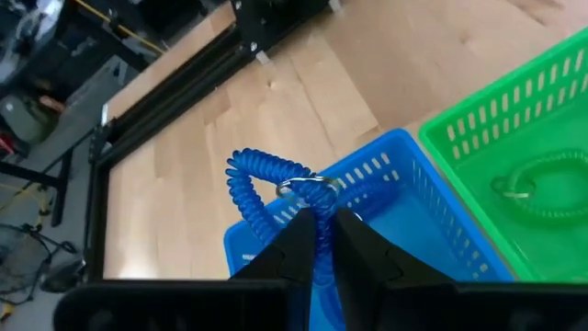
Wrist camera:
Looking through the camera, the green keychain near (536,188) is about eighteen centimetres away.
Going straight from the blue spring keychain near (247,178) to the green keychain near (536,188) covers eighteen centimetres.
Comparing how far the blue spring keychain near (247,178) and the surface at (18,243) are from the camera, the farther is the surface at (18,243).
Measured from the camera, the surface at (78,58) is two hundred seventy-five centimetres away.
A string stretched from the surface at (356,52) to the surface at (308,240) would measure twenty-eight centimetres.
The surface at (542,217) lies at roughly eighteen centimetres from the camera.
